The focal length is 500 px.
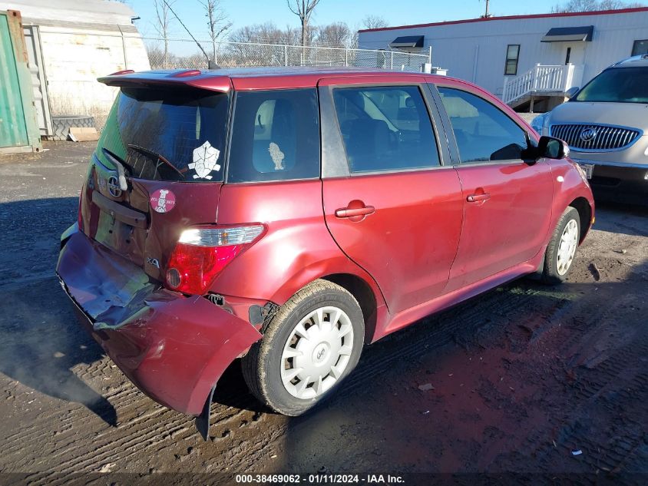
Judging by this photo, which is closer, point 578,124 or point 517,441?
point 517,441

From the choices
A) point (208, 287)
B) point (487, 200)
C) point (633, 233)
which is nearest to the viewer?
point (208, 287)

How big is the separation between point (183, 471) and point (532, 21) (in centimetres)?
3117

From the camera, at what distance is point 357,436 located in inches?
108

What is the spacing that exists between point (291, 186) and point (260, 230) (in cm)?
31

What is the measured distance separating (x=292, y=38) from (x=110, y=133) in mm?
44232

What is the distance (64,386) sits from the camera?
312 centimetres

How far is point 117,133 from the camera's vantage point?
119 inches

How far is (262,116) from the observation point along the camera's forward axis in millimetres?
2619

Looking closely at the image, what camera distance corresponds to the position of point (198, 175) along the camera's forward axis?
2499 millimetres

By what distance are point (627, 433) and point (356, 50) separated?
1712cm

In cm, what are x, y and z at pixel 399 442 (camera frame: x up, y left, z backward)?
(-107, -40, -270)

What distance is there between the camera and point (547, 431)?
9.13ft

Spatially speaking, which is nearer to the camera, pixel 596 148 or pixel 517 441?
pixel 517 441

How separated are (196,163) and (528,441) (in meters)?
2.28

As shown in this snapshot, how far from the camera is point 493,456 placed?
2.61 meters

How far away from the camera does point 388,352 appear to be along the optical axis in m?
3.58

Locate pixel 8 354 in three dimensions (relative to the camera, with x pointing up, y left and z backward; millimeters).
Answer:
(-751, 2125, -3403)

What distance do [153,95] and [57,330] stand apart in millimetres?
1978

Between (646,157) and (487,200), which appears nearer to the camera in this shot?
(487,200)

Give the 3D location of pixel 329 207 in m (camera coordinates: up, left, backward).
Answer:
(0.19, -0.03, -2.70)

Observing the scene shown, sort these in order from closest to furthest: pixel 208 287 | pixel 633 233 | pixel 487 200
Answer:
pixel 208 287 < pixel 487 200 < pixel 633 233

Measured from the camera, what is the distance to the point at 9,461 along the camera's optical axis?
99.1 inches
